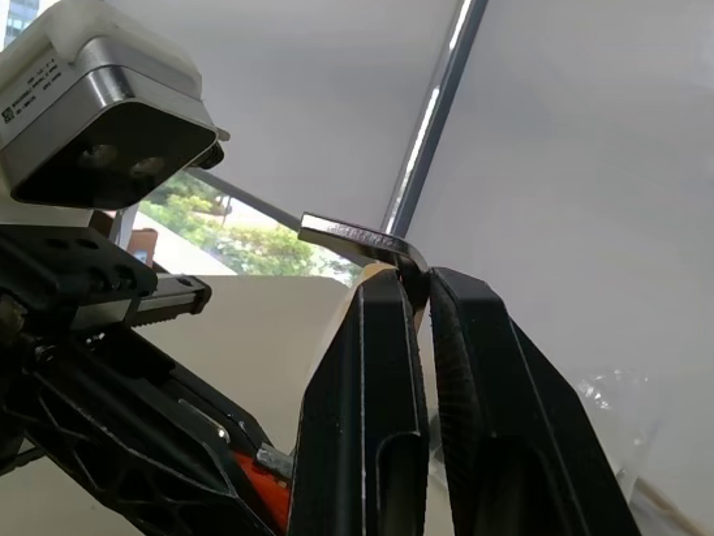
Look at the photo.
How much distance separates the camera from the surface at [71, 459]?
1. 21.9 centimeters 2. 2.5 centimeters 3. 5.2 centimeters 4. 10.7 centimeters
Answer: 4. 10.7 centimeters
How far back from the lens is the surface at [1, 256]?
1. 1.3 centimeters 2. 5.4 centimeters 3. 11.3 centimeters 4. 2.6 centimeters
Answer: 3. 11.3 centimeters
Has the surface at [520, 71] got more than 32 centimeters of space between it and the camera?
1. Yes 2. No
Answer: 1. Yes
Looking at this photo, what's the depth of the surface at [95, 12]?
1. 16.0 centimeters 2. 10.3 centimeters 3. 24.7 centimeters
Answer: 2. 10.3 centimeters
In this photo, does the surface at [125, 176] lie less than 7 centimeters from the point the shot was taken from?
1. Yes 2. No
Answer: 2. No
